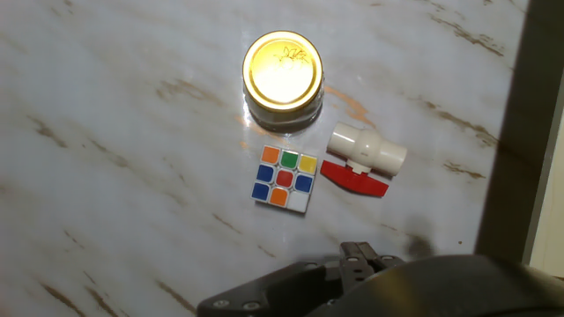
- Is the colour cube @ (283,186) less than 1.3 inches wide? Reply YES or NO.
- NO.
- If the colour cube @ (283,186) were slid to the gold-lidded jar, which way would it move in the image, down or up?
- Up.
